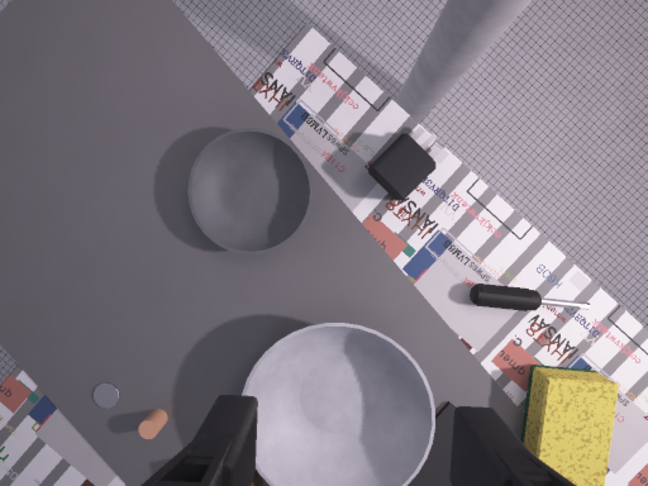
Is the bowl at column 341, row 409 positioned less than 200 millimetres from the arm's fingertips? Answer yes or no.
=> No.
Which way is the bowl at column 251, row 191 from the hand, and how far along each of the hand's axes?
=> Left: 76 millimetres, then up: 77 millimetres, then forward: 293 millimetres.
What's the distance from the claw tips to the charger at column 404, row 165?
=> Approx. 283 millimetres.
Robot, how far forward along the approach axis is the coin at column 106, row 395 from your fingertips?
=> Approx. 300 millimetres.
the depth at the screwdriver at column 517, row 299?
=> Approx. 383 millimetres.
